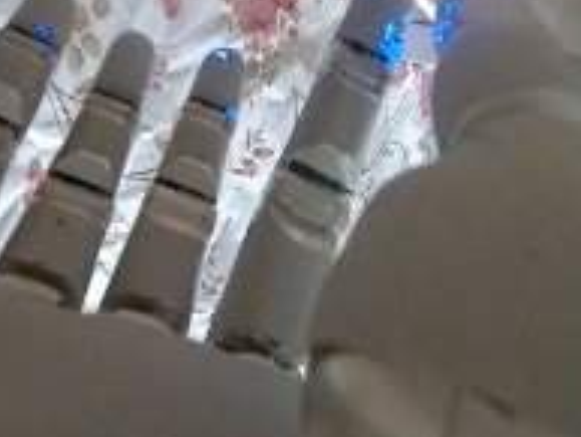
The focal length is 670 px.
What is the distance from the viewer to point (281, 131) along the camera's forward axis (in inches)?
28.26

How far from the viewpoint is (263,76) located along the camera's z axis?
0.681 metres

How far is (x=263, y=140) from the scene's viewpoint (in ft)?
2.294

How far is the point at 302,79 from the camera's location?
724 mm

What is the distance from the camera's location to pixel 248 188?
27.51 inches
